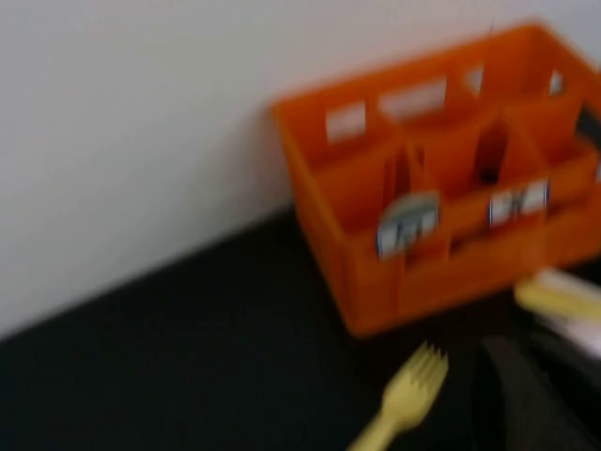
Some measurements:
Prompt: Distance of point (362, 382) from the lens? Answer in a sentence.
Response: It's about 0.375 m away.

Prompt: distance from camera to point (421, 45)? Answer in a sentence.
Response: I'd say 0.405 m.

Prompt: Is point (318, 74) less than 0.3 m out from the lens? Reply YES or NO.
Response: NO

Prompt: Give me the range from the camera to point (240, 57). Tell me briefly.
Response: Maybe 0.348 m.

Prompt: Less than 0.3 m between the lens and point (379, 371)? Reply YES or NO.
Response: NO

